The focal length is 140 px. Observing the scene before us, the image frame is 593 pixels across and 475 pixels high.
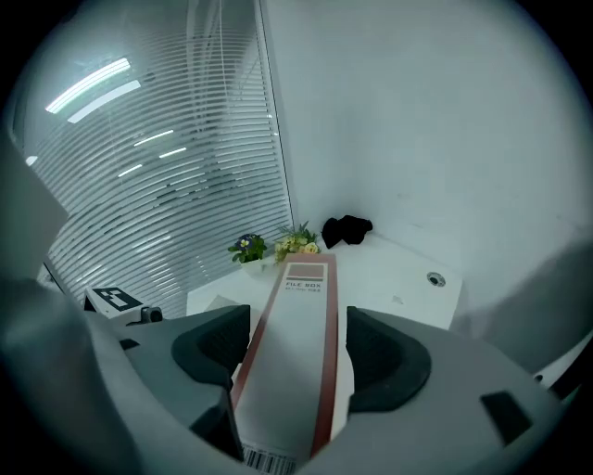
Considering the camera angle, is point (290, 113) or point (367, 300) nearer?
point (367, 300)

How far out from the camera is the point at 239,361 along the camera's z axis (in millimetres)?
66

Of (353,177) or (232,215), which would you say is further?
(353,177)

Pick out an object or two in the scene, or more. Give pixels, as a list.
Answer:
- pink cardboard file box (298, 353)

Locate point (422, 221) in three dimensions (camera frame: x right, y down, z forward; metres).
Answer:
(0.444, -0.057, 0.401)

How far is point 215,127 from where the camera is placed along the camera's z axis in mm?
354

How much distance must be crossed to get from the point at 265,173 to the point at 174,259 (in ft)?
1.53

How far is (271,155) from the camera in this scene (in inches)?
19.58

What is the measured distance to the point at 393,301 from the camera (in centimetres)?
31.7

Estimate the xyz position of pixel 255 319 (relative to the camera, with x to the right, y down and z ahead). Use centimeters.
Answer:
(-11.3, 22.1, 33.6)

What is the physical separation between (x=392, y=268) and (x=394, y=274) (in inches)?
1.02

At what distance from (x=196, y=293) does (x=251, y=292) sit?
225mm

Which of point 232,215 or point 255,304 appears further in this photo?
point 232,215

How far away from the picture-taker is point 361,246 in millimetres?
550

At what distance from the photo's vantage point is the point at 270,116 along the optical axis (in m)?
0.41

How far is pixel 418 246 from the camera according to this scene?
0.44 metres

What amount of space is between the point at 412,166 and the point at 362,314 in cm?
53.4

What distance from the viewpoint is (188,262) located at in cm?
43.7
